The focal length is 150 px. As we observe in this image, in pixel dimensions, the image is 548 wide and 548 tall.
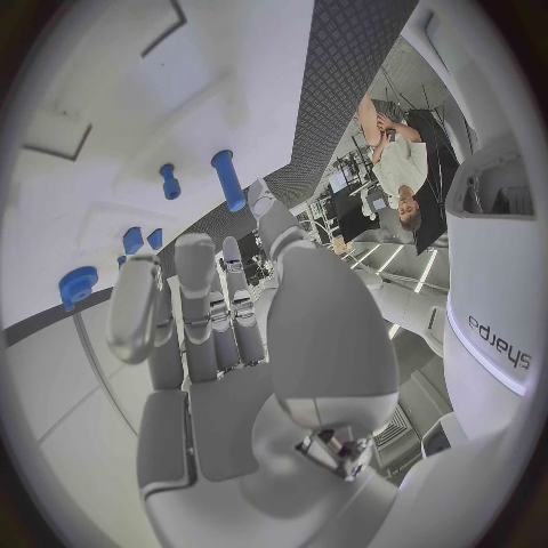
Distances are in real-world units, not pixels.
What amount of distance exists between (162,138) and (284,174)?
22.1cm

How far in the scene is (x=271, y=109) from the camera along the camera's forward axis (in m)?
0.100

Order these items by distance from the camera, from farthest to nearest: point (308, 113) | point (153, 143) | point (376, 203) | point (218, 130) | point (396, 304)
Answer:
point (376, 203) > point (396, 304) > point (308, 113) > point (218, 130) > point (153, 143)

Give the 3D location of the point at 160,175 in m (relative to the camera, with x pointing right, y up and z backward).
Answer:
(-0.089, 0.065, -0.099)

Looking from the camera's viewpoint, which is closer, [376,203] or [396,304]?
[396,304]

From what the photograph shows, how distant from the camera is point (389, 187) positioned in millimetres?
984

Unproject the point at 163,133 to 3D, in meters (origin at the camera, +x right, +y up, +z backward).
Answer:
(-0.066, 0.071, -0.069)

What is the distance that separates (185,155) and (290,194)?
13.65 inches

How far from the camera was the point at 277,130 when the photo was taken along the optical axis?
131 mm

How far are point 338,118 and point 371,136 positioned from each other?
1.067 meters

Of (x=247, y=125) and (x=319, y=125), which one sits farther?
(x=319, y=125)

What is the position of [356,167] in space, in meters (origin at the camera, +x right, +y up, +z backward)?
(1.601, 1.546, -2.278)

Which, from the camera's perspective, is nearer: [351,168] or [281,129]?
[281,129]

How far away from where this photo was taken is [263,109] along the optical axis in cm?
9.6

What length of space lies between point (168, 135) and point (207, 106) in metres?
0.029

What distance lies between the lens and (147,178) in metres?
0.092

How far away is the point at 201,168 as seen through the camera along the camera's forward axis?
0.125m

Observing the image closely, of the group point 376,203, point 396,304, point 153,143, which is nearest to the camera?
point 153,143

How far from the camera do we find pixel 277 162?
19.9 cm

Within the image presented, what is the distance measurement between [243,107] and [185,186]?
87 mm

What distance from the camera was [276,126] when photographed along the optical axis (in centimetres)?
12.4

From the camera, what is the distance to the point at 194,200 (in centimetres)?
17.2

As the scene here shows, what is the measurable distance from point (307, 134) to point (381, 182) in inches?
54.74
